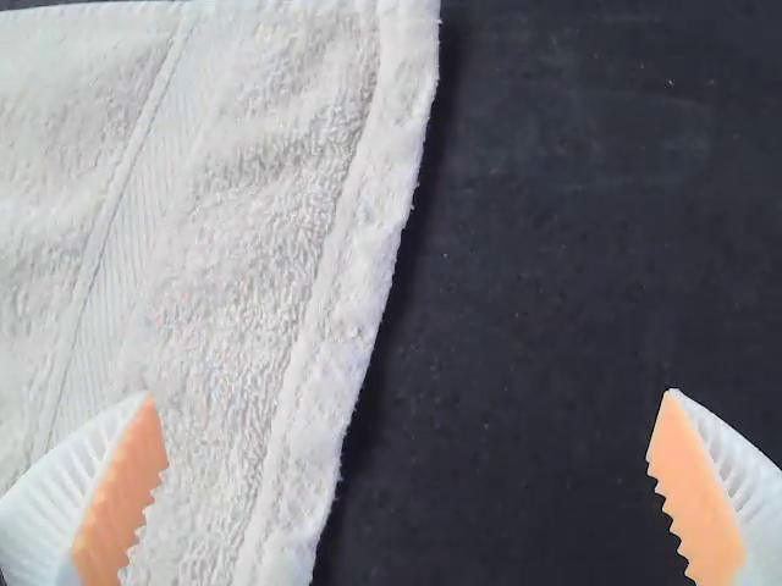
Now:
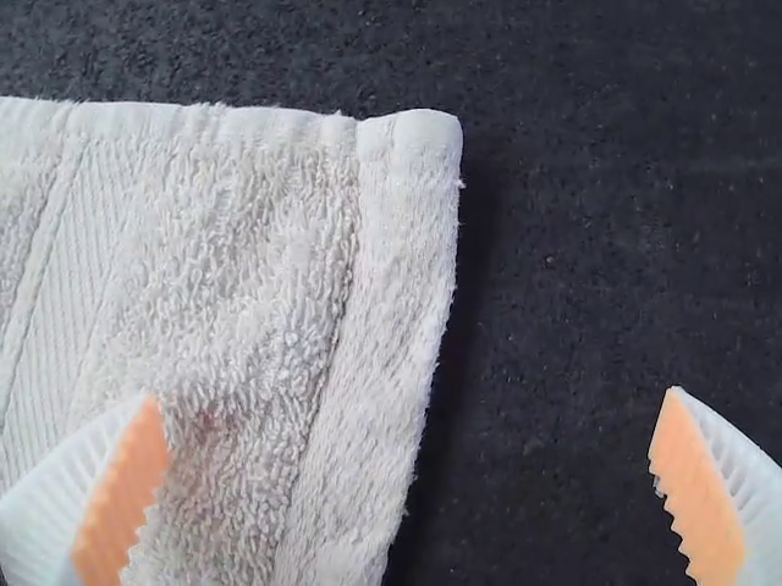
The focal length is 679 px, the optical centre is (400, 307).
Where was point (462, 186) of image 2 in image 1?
[437, 43]
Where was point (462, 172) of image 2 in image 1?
[437, 37]
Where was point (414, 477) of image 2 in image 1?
[411, 207]
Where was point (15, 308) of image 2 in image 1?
[129, 133]
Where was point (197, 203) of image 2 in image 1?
[268, 58]
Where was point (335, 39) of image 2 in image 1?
out of view
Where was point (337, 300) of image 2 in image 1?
[360, 104]
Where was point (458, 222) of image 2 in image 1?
[436, 63]
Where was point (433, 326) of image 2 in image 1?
[420, 114]
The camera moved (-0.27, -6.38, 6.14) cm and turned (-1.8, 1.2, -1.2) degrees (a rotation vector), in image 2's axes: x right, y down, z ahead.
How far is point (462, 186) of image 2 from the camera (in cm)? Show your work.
In image 1: (437, 43)
Lens distortion: too large to triangulate
Depth by eye: about 12.9 cm
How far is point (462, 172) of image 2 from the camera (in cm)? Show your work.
In image 1: (437, 37)
Lens distortion: too large to triangulate
Depth by eye: about 13.1 cm
